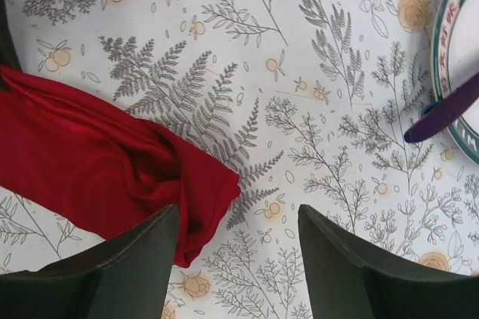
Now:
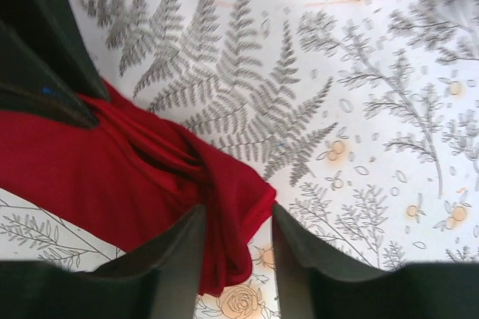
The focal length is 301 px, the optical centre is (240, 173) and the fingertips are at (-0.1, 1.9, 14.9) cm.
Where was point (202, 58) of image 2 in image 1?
[182, 106]
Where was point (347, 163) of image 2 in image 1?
[279, 224]
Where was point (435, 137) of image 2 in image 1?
[358, 224]
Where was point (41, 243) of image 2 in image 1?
out of view
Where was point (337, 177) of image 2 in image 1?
[267, 233]
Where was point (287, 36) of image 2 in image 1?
[255, 109]
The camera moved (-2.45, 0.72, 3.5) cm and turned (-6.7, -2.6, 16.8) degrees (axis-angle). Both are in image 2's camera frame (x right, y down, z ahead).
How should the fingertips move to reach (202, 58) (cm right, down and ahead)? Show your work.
Match in image 1: (182, 106)
Lens distortion: small
Corrected for the turn = (182, 106) rotated by (6.7, 2.6, -16.8) degrees = (172, 88)
Shift in x = 172 - 202 = -30 px
Pixels from centre = 172 - 240 = -68 px
Depth = (focal length * move right - pixels from centre * move ahead) / shift = (301 * (-2.45) - (-68) * 3.5) / (-30) = (-737.45 - (-238)) / (-30) = -499.45 / (-30) = 16.6 cm
Right of the camera = (x - centre x) * depth / focal length = (202 - 240) * 16.6 / 301 = -2.1 cm
Down from the camera = (y - centre y) * depth / focal length = (58 - 173) * 16.6 / 301 = -6.3 cm
From the fingertips = (right, down, depth) - fingertips = (-2.1, -6.3, 16.6) - (-0.1, 1.9, 14.9) = (-2.0, -8.2, 1.7) cm
Would closing now pinch that exact spot? no
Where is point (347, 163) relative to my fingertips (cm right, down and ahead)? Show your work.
Match in image 1: (279, 224)
Lens distortion: small
Corrected for the turn = (279, 224) rotated by (6.7, 2.6, -16.8) degrees = (300, 174)
Shift in x = 300 - 347 = -47 px
Pixels from centre = 300 - 240 = 60 px
Depth = (focal length * move right - pixels from centre * move ahead) / shift = (301 * (-2.45) - 60 * 3.5) / (-47) = (-737.45 - 210) / (-47) = -947.45 / (-47) = 20.2 cm
Right of the camera = (x - centre x) * depth / focal length = (347 - 240) * 20.2 / 301 = 7.2 cm
Down from the camera = (y - centre y) * depth / focal length = (163 - 173) * 20.2 / 301 = -0.7 cm
From the fingertips = (right, down, depth) - fingertips = (7.2, -0.7, 20.2) - (-0.1, 1.9, 14.9) = (7.3, -2.6, 5.3) cm
Would closing now pinch that exact spot? no
